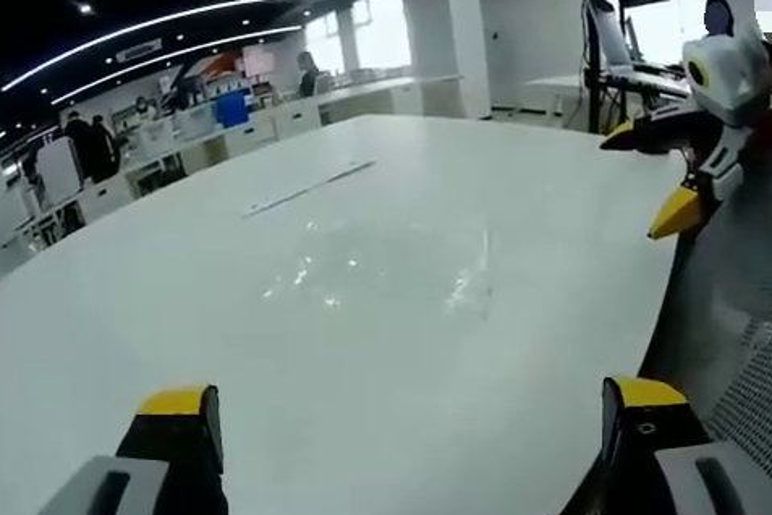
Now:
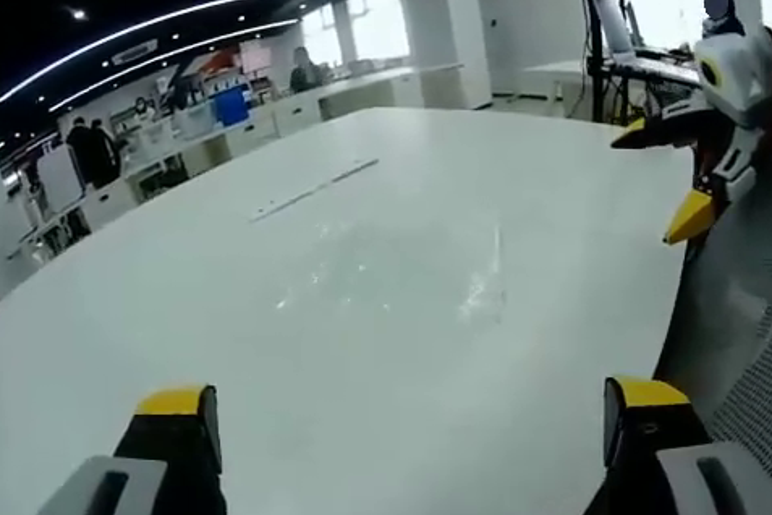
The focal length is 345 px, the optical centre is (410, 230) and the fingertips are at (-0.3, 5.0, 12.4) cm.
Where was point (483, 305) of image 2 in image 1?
[468, 299]
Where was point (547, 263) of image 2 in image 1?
[536, 262]
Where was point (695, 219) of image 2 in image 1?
[680, 214]
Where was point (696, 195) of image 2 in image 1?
[682, 191]
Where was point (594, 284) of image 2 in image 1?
[582, 283]
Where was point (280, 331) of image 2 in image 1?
[271, 326]
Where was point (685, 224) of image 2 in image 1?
[670, 219]
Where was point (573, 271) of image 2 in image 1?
[562, 271]
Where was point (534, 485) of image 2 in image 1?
[518, 482]
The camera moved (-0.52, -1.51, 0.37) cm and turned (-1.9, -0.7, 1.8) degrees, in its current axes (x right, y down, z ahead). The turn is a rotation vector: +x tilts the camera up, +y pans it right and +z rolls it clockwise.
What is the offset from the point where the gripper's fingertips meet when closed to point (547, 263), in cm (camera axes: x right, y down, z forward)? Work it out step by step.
Match in image 1: (536, 262)
Lens distortion: small
With the camera's turn undone = (536, 262) rotated by (1.9, 0.7, -1.8) degrees = (541, 247)
Shift in y = 247 − 263 = -16 px
Pixels from centre = 247 − 230 = 17 px
Depth = (focal length × move down − pixels from centre × move ahead) ÷ shift = (345 × (-1.51) − 17 × 0.37) ÷ (-16) = (-520.95 − 6.29) ÷ (-16) = -527.24 ÷ (-16) = 33.0 cm
Right of the camera ≈ 13.9 cm
Down from the camera ≈ 3.3 cm
From the fingertips = (right, down, depth) − fingertips = (13.9, 3.3, 33.0) − (-0.3, 5.0, 12.4) = (14.2, -1.7, 20.6) cm
Between the fingers? no
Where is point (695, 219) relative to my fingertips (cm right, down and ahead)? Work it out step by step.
Match in image 1: (680, 214)
Lens distortion: too large to triangulate
Estimated depth ≈ 19.0 cm
Right of the camera ≈ 21.0 cm
Down from the camera ≈ -0.8 cm
From the fingertips = (right, down, depth) − fingertips = (21.0, -0.8, 19.0) − (-0.3, 5.0, 12.4) = (21.3, -5.8, 6.6) cm
Between the fingers? no
